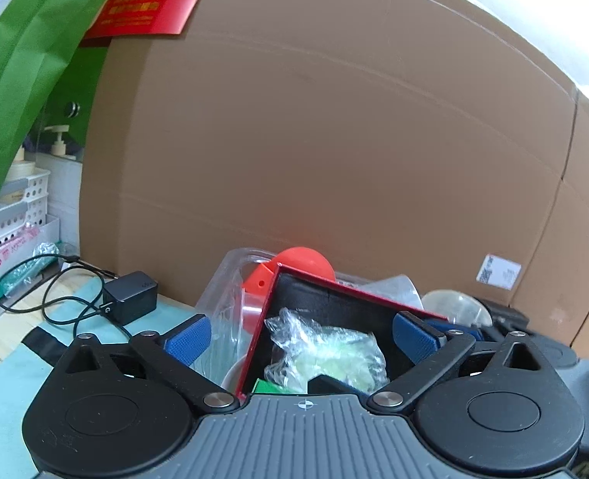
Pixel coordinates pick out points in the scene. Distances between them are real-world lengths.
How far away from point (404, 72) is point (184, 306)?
1.329ft

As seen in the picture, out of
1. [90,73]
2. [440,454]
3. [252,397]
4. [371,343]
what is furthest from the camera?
[90,73]

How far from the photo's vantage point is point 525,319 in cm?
31.5

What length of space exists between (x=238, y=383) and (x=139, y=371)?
0.359ft

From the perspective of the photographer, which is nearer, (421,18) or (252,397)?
(252,397)

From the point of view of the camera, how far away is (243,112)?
29.3cm

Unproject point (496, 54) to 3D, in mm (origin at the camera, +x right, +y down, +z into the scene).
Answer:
(258, -244, 244)

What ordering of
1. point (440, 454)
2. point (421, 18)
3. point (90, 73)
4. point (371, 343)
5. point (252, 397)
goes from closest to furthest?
point (440, 454) < point (252, 397) < point (371, 343) < point (421, 18) < point (90, 73)

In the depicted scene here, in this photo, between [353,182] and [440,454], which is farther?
[353,182]

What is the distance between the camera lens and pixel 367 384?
178 mm

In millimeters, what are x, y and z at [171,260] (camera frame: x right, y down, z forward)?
(-162, 27, 353)

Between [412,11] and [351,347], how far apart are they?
1.206 feet

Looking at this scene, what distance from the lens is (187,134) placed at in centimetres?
30.2

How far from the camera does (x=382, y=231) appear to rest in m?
0.327

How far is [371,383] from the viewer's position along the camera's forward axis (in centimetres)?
17.9

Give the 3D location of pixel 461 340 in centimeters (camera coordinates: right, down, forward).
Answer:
(5.8, 3.5, 8.4)

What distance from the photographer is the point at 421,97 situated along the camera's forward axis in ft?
0.907

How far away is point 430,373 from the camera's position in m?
0.067

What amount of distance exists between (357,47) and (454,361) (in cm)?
31.7

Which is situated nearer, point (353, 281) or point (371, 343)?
point (371, 343)

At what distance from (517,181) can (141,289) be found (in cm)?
50.1

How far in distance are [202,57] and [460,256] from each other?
1.327 ft

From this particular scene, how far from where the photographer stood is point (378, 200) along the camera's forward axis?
31.6 cm
